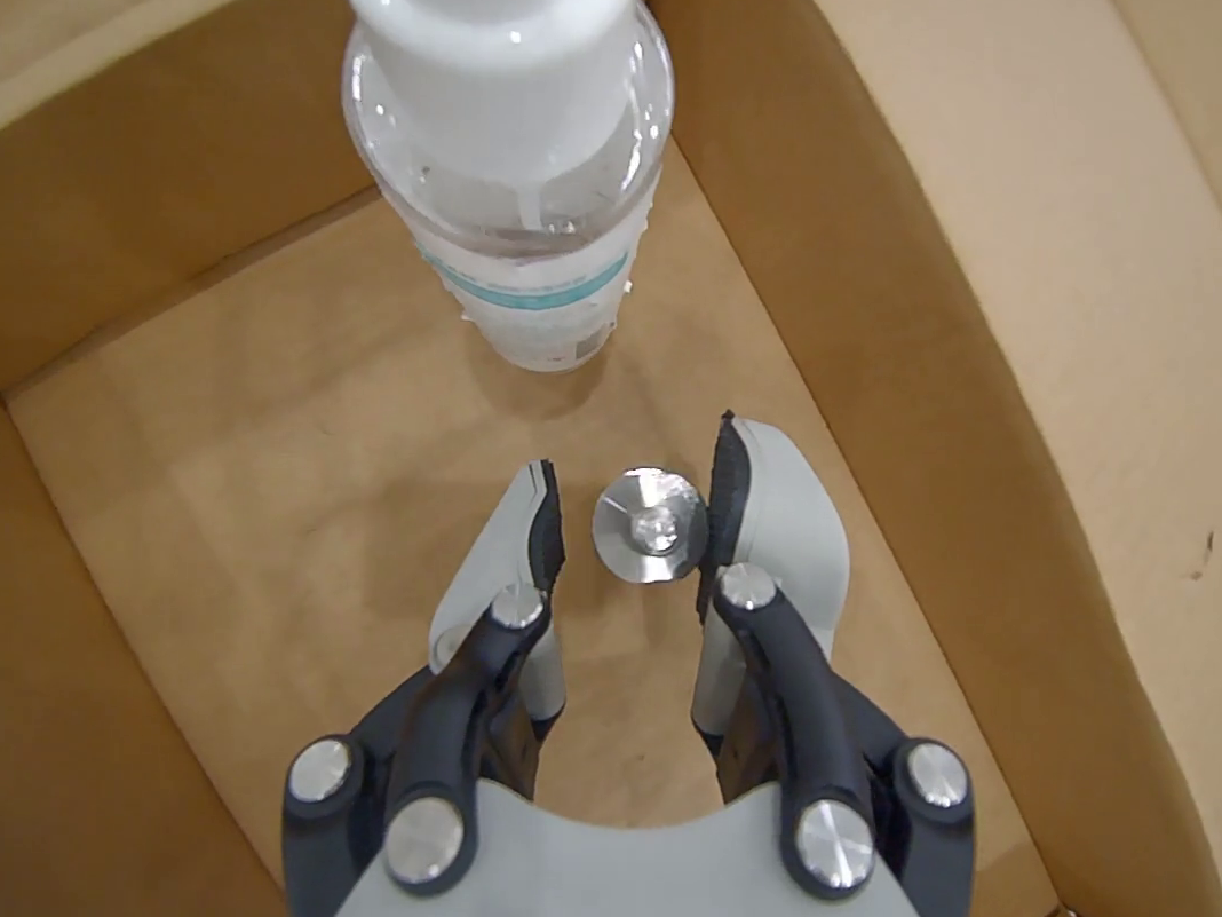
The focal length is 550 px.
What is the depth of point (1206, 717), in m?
0.112
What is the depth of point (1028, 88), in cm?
12.9
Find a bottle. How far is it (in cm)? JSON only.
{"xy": [509, 147], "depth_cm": 5.5}
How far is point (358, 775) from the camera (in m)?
0.068
